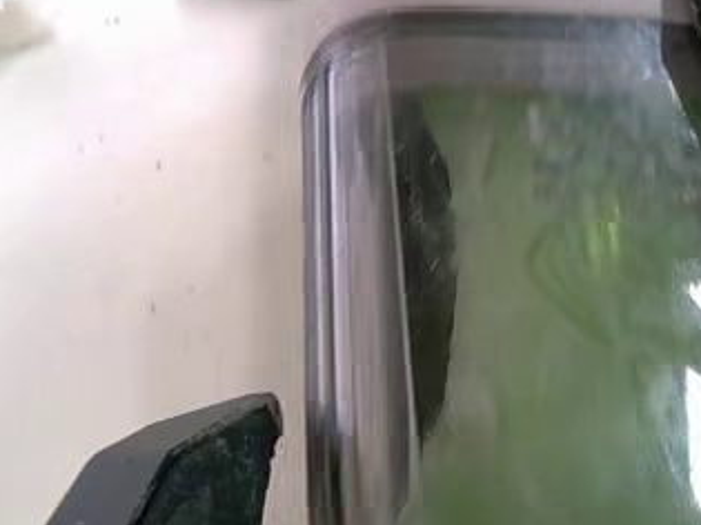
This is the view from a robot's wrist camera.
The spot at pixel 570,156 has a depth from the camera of 3.6 in.
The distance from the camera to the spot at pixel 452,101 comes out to 3.8 in.
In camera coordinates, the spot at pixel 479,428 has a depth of 3.3 in.
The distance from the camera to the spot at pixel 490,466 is 3.3 in.
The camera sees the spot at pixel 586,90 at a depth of 3.7 in.
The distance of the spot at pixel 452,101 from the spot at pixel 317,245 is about 0.8 in.
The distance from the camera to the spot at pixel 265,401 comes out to 4.2 in.
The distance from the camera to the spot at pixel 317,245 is 3.9 in.
